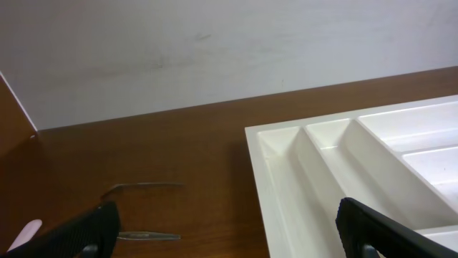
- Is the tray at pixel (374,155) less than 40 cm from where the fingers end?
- yes
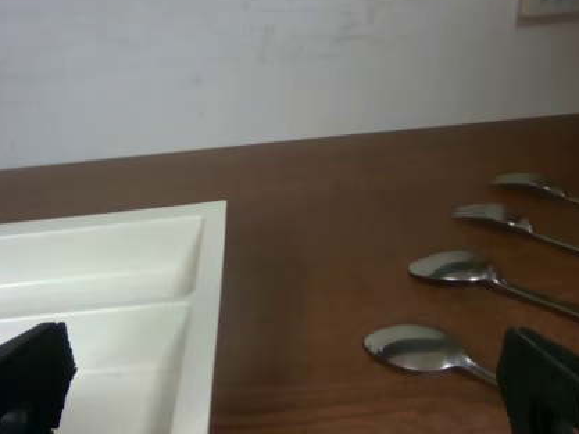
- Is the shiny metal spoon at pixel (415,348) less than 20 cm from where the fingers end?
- no
